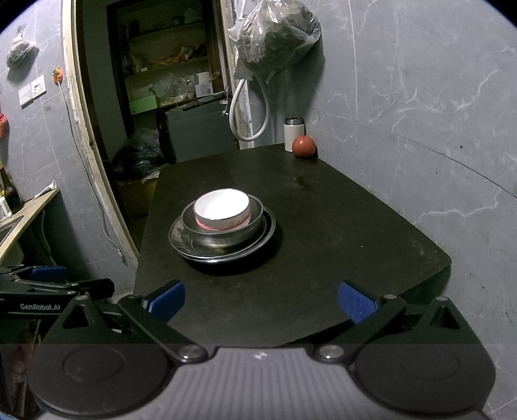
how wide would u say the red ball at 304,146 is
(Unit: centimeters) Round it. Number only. 7
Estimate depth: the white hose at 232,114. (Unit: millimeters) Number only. 861
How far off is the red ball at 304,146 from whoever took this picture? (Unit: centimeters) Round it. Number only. 68
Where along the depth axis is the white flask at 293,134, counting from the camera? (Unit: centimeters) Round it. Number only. 73
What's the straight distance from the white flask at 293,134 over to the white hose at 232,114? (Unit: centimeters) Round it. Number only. 29
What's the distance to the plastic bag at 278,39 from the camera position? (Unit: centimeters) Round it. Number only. 47
